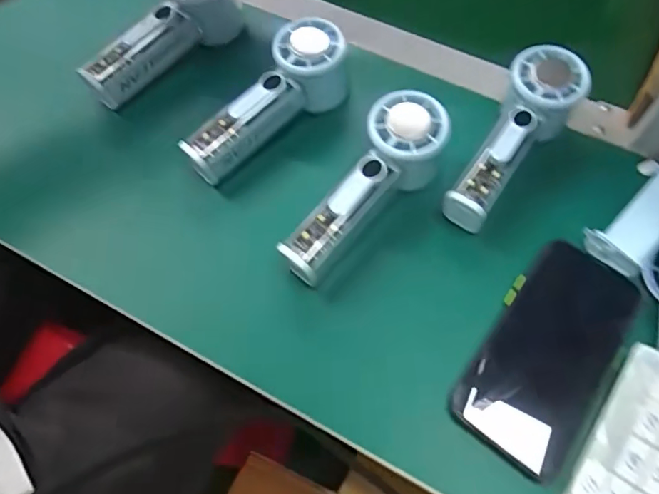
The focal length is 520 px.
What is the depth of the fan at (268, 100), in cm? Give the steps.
Edges: (181, 150), (346, 42)
Physical size ~ 15.7 cm
Size in pixels = sqrt((346 - 181)**2 + (150 - 42)**2) = 197 px
Distance = focal length * physical size / size in pixels = 520 * 15.7 / 197 = 41.4 cm
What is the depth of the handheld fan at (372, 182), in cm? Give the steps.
Edges: (433, 97), (307, 285)
Physical size ~ 16.1 cm
Size in pixels = sqrt((433 - 307)**2 + (285 - 97)**2) = 226 px
Distance = focal length * physical size / size in pixels = 520 * 16.1 / 226 = 37.0 cm
